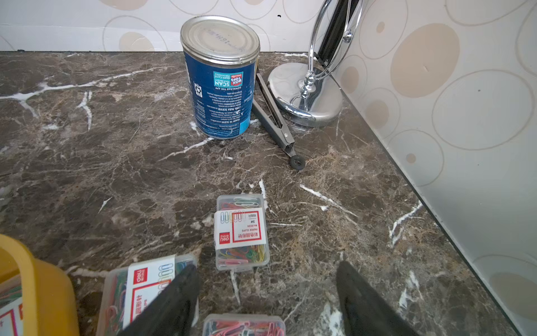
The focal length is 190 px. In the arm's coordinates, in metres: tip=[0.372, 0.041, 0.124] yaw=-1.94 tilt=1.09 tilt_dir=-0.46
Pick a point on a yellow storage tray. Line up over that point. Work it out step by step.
Yellow storage tray: at (49, 307)
Going straight down, the gripper lands at: (249, 291)
Gap right in the image ~ -0.132 m
Gap up in the image ~ -0.014 m
Image right, in the arm's axes = (cos(yaw), sin(yaw)) = (cos(-1.94), sin(-1.94)) = (-0.361, -0.933)
Image up, in the arm's axes = (-sin(yaw), cos(yaw)) = (0.933, -0.361)
Move = gap right * image right + gap up * image up = -0.132 * (-0.361, -0.933) + (-0.014) * (0.933, -0.361) = (0.035, 0.128) m
Target = tip + move = (0.372, 0.041) + (0.035, 0.128) = (0.407, 0.169) m
Length of the move = sqrt(0.035**2 + 0.128**2) = 0.133 m
Lined up already (within 0.02 m)? 0.133 >= 0.02, so no
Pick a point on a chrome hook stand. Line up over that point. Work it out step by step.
Chrome hook stand: at (304, 89)
Going straight down, the gripper lands at: (249, 291)
Gap right in the image ~ 0.079 m
Gap up in the image ~ 0.287 m
Image right, in the arm's axes = (cos(yaw), sin(yaw)) = (cos(-1.94), sin(-1.94)) = (-0.361, -0.933)
Image up, in the arm's axes = (-sin(yaw), cos(yaw)) = (0.933, -0.361)
Move = gap right * image right + gap up * image up = 0.079 * (-0.361, -0.933) + 0.287 * (0.933, -0.361) = (0.239, -0.177) m
Target = tip + move = (0.372, 0.041) + (0.239, -0.177) = (0.611, -0.136) m
Length of the move = sqrt(0.239**2 + (-0.177)**2) = 0.297 m
Lined up already (within 0.02 m)? 0.297 >= 0.02, so no
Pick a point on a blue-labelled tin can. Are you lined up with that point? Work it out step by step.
Blue-labelled tin can: at (221, 42)
Going straight down, the gripper lands at: (249, 291)
Gap right in the image ~ -0.053 m
Gap up in the image ~ 0.199 m
Image right, in the arm's axes = (cos(yaw), sin(yaw)) = (cos(-1.94), sin(-1.94)) = (-0.361, -0.933)
Image up, in the arm's axes = (-sin(yaw), cos(yaw)) = (0.933, -0.361)
Move = gap right * image right + gap up * image up = -0.053 * (-0.361, -0.933) + 0.199 * (0.933, -0.361) = (0.205, -0.022) m
Target = tip + move = (0.372, 0.041) + (0.205, -0.022) = (0.577, 0.019) m
Length of the move = sqrt(0.205**2 + (-0.022)**2) = 0.206 m
Lined up (within 0.02 m)? 0.206 >= 0.02, so no
